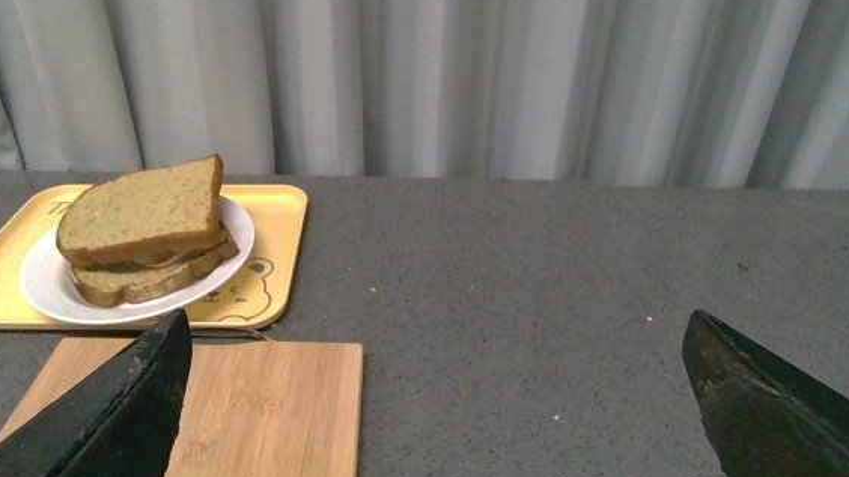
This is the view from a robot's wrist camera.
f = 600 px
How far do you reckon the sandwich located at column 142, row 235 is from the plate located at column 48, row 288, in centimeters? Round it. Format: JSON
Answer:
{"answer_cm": 10}
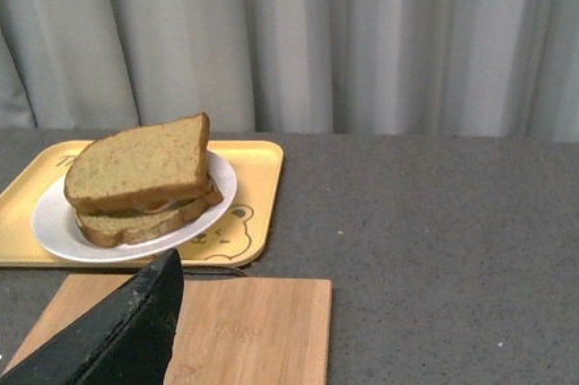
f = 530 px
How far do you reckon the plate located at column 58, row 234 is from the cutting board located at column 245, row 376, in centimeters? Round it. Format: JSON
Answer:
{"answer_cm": 25}
